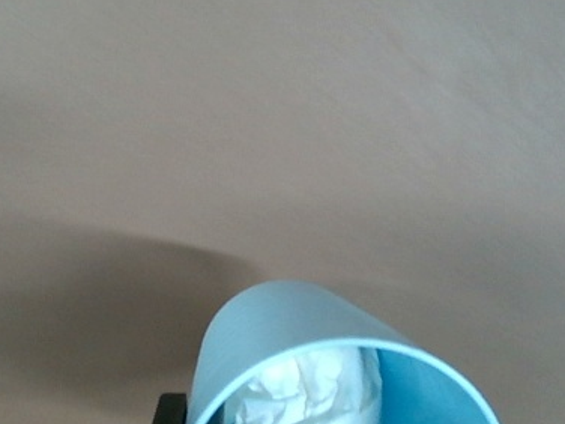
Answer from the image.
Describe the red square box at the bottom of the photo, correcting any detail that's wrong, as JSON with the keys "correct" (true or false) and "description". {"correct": false, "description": "The container at the bottom is light blue and rounded, not red and square."}
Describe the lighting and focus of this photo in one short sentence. The photo is dim and rather soft, with a dark shadow at the left.
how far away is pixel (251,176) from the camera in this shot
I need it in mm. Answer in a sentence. The distance between the lens and pixel (251,176) is 233mm.
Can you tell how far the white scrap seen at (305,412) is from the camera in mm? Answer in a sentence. The camera is separated from the white scrap seen at (305,412) by 179mm.
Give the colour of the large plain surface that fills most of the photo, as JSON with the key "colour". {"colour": "greyish tan"}
